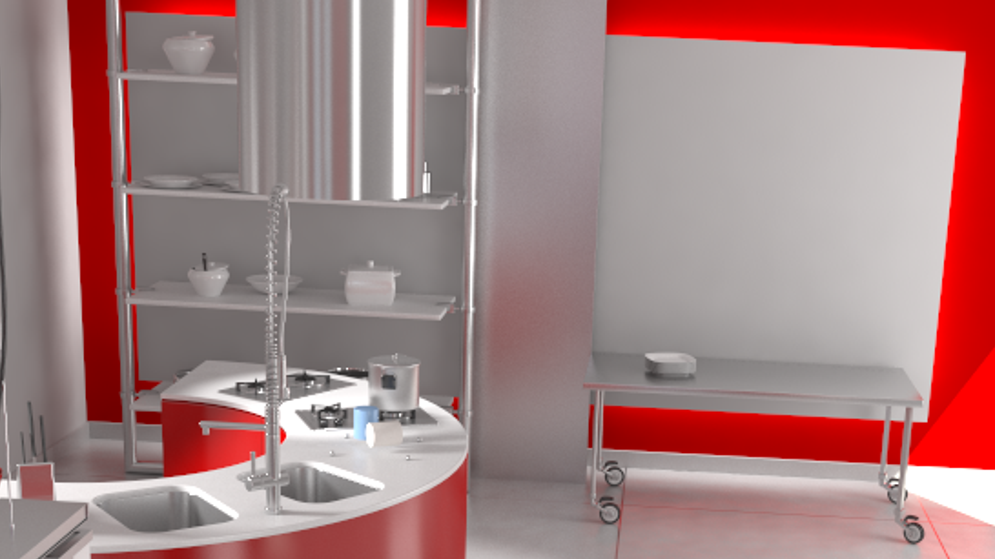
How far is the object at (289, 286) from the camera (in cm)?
783.3
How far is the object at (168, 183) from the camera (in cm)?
752.4
